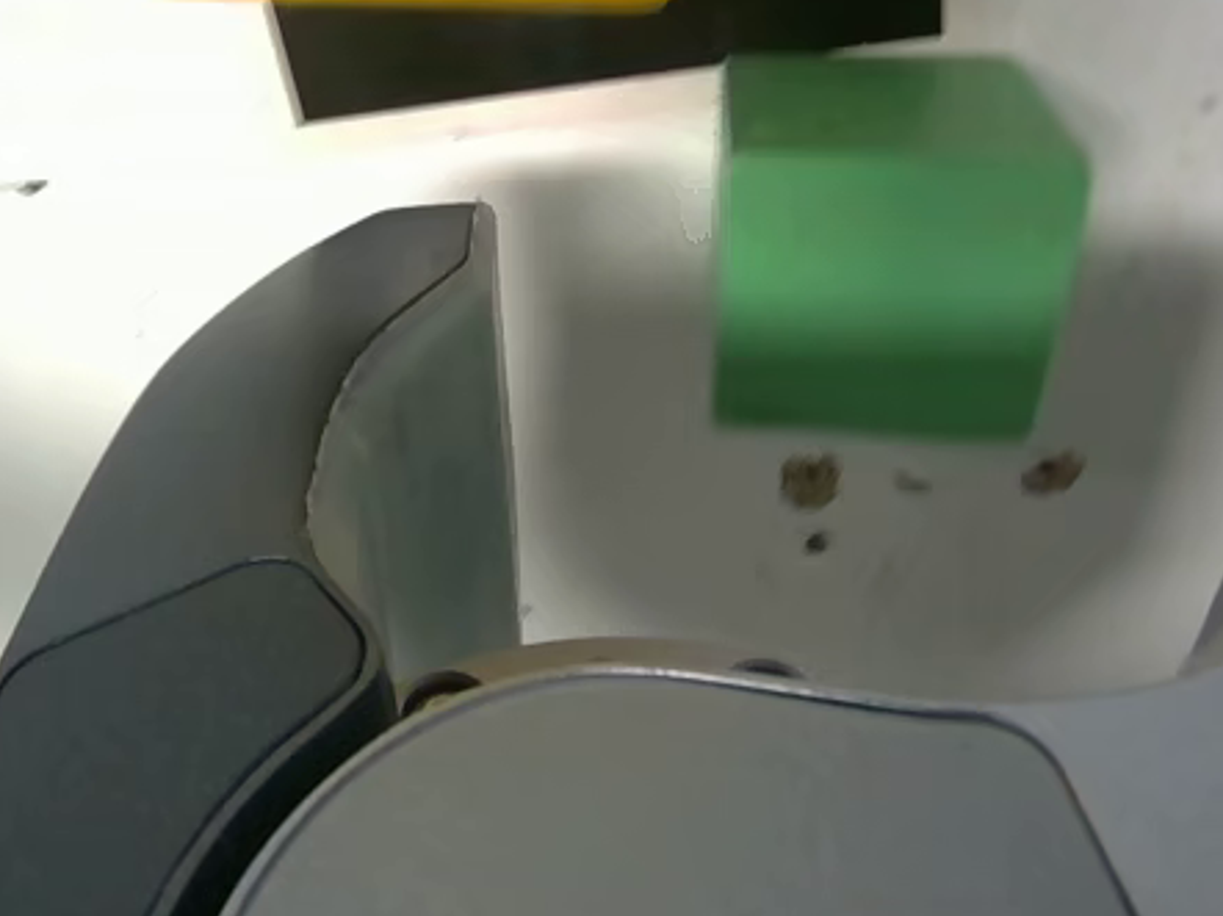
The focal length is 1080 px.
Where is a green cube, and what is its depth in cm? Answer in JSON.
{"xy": [906, 195], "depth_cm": 11.8}
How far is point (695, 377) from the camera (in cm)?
18.6
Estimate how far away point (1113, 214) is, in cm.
15.9
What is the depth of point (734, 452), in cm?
19.2
